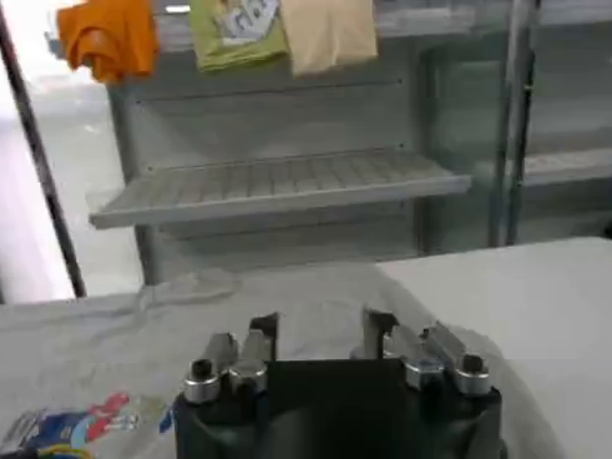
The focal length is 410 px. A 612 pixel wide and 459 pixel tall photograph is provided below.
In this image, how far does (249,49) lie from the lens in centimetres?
85.4

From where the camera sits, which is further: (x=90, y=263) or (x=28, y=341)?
(x=90, y=263)

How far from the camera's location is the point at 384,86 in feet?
4.17

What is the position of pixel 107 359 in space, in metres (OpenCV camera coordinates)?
(-0.160, 0.105, 0.333)

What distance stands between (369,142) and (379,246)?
13.82 inches

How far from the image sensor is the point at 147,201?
1.00 metres

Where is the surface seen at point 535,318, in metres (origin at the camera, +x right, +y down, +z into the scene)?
(0.192, 0.075, 0.339)

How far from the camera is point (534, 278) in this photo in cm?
40.1

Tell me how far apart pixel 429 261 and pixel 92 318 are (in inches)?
13.75

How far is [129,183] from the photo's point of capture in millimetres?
1173

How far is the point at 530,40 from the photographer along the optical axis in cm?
80.8

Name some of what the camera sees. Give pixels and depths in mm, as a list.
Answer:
- grey T-shirt (97, 356): 337 mm

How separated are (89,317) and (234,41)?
65.6 cm

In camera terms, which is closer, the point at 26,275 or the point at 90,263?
the point at 90,263

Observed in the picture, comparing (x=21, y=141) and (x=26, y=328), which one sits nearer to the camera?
(x=26, y=328)

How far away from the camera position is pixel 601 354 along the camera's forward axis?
0.29m

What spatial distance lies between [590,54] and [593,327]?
4.329ft

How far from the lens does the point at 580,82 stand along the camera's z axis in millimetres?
1304
